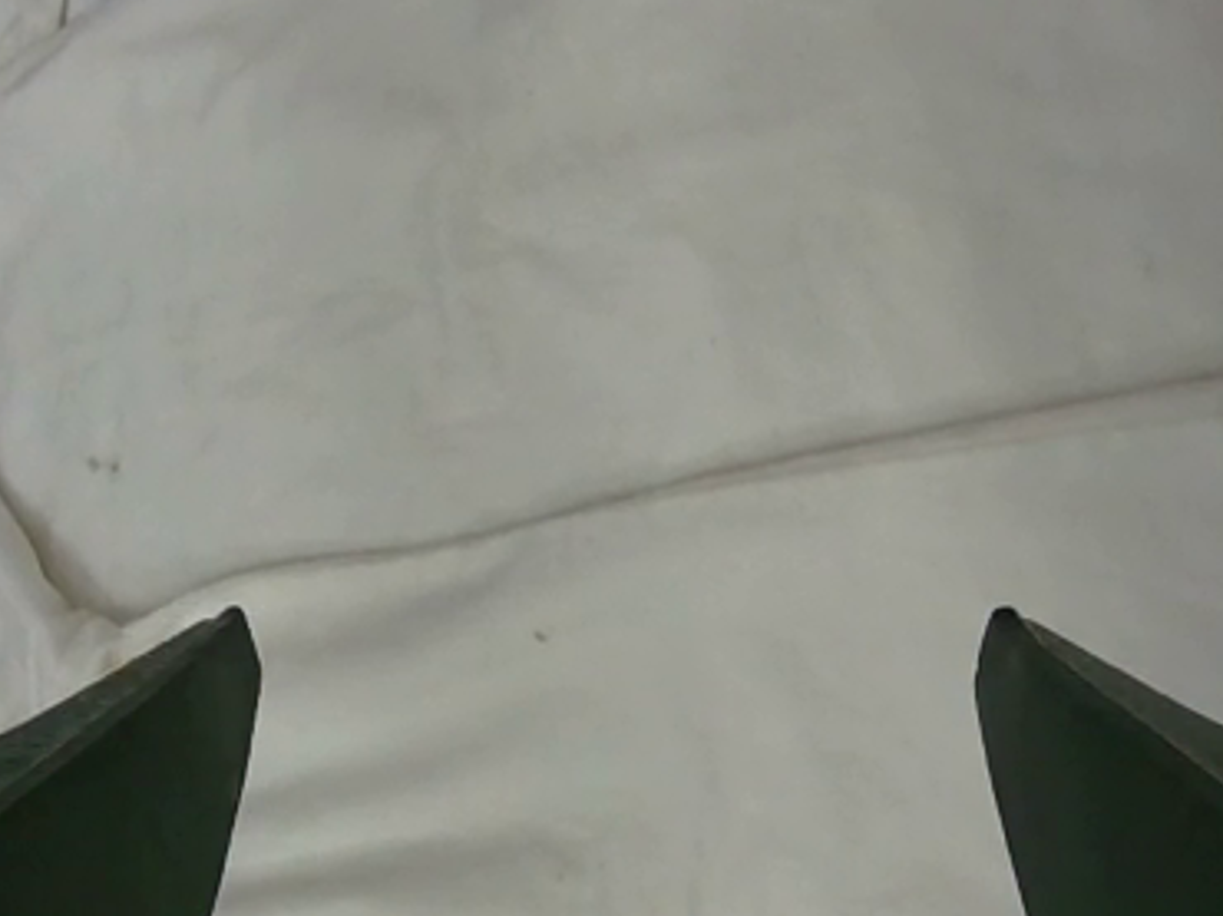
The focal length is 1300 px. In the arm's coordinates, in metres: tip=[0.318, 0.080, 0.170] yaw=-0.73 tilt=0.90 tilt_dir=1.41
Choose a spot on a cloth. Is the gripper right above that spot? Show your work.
Cloth: at (646, 256)
Spot straight below the gripper: (1026, 479)
Error right in the image ≈ -0.097 m
Error up in the image ≈ 0.049 m
Image right, in the arm's axes = (cos(yaw), sin(yaw)) = (cos(-0.73), sin(-0.73)) = (0.745, -0.667)
Image up, in the arm's axes = (-sin(yaw), cos(yaw)) = (0.667, 0.745)
Move = error right * image right + error up * image up = -0.097 * (0.745, -0.667) + 0.049 * (0.667, 0.745) = (-0.040, 0.101) m
New position = tip + move = (0.318, 0.080) + (-0.040, 0.101) = (0.278, 0.181) m
Length of the move = sqrt((-0.040)^2 + 0.101^2) = 0.109 m
Lined up (within 0.02 m)? 0.109 >= 0.02, so no
